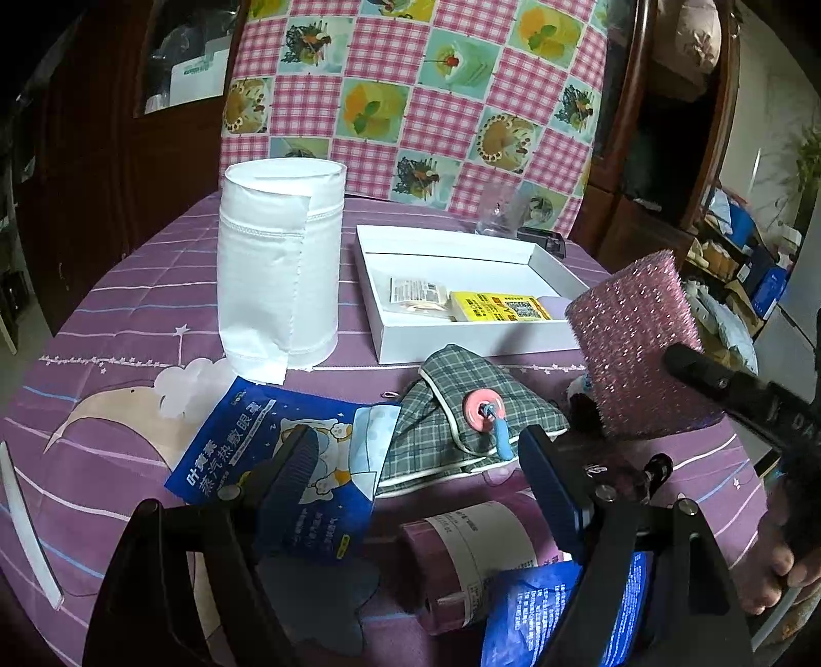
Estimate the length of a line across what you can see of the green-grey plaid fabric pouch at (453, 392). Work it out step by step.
True size ≈ 7.9 cm
Edges: (442, 349), (476, 473)
Size in the image = √((476 - 442)² + (473 - 349)²) = 129 px
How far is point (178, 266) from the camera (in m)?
0.305
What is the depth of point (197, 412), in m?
0.175
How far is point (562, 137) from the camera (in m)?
0.462
